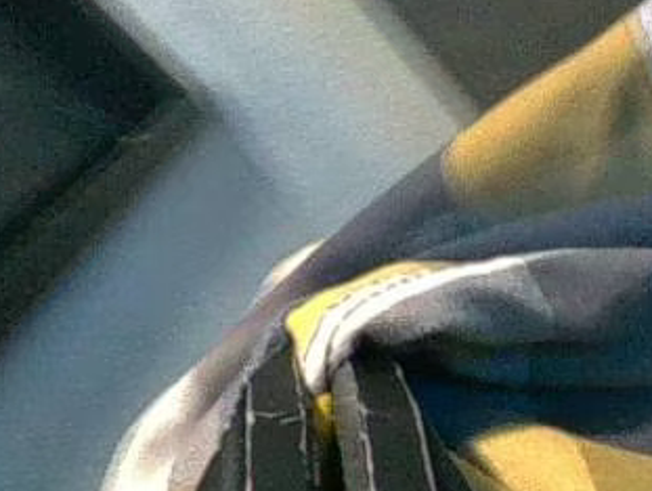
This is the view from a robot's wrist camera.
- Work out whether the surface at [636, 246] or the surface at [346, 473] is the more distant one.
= surface at [636, 246]
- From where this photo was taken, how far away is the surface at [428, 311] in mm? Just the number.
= 98
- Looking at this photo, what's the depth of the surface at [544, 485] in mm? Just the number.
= 95
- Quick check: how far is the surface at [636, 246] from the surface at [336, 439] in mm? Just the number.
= 46
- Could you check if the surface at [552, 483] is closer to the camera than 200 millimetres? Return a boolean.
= True
